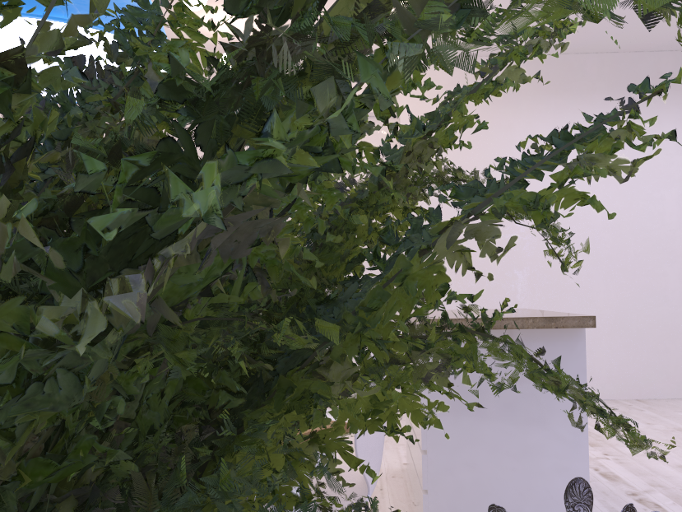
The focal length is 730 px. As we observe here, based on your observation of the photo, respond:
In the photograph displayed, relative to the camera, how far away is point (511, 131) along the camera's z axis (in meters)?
6.23

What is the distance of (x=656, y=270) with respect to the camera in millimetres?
6141

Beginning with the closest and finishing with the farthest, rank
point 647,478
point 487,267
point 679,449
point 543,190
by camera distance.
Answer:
point 543,190
point 647,478
point 679,449
point 487,267

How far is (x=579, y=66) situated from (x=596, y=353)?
2.43 meters

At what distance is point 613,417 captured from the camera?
0.63ft

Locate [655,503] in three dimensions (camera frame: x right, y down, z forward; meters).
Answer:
(1.37, 1.08, 3.17)

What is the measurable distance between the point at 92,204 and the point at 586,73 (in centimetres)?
658

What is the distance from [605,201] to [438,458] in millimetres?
3994

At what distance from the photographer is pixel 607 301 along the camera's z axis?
242 inches

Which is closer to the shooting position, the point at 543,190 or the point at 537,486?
the point at 543,190

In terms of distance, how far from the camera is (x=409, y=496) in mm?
3341

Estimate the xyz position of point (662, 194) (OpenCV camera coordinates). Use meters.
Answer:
(2.71, -0.51, 6.17)

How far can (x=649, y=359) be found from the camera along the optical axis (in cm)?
610

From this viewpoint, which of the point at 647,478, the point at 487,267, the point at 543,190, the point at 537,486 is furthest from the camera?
the point at 487,267

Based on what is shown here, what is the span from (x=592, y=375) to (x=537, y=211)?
6346 millimetres

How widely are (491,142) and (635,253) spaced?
4.99ft

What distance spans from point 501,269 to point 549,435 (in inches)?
134

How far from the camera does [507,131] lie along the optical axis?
6.23m

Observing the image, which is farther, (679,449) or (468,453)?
(679,449)

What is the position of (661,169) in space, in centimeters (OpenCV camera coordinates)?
(270, -72, 618)

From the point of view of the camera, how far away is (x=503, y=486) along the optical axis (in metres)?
2.85

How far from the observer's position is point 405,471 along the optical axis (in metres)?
3.82

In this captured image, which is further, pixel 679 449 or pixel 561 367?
pixel 679 449
